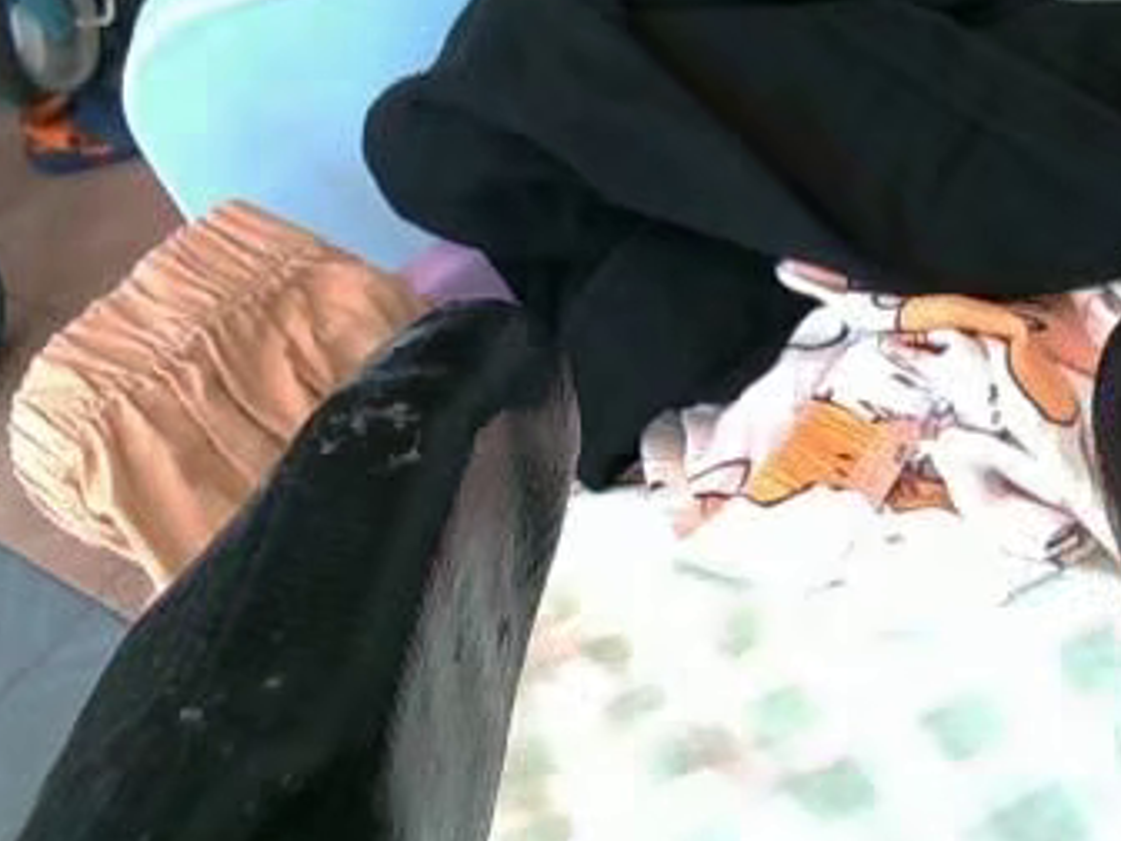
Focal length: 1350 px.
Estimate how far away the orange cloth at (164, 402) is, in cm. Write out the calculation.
Physical size ≈ 9.0 cm
Endpoints: (52, 523), (318, 237)
Apparent size = √((318 − 52)² + (523 − 237)²) = 391 px
Distance from the camera = focal length × physical size ÷ apparent size = 1350 × 9.0 ÷ 391 = 31.1 cm
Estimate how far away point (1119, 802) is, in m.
0.251
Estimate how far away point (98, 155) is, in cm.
120.5
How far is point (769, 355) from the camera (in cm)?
31.6
